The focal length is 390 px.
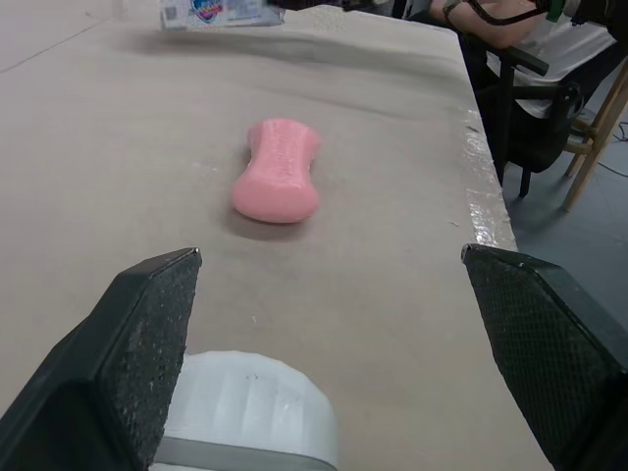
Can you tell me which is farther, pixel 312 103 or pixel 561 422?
pixel 312 103

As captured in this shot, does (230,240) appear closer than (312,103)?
Yes

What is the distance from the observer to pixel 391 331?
18.7 cm

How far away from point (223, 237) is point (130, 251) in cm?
4.9

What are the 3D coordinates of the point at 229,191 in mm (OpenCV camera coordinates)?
(-55, -27, 249)

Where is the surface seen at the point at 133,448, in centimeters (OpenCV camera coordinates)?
(-2.9, 3.5, 6.2)

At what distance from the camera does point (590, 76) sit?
0.935 metres

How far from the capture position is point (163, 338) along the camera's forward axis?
0.075m

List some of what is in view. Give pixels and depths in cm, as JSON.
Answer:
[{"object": "case", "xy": [244, 413], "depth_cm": 11.0}]

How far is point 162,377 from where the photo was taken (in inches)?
2.91

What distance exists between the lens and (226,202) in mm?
240

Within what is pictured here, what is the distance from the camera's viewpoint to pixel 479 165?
0.323 metres

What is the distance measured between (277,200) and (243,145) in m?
0.092

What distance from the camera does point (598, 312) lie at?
6.5 cm

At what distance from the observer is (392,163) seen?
303 millimetres

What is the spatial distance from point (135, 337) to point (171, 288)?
19 millimetres

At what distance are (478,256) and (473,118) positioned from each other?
34.0 centimetres
